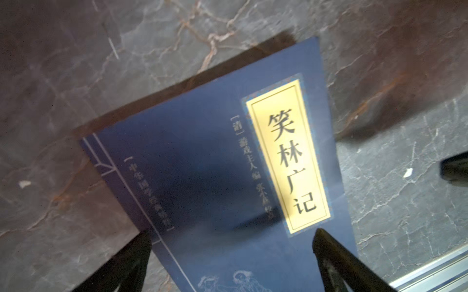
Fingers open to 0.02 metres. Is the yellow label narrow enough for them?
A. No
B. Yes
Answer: A
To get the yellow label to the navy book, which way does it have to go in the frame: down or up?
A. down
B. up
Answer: A
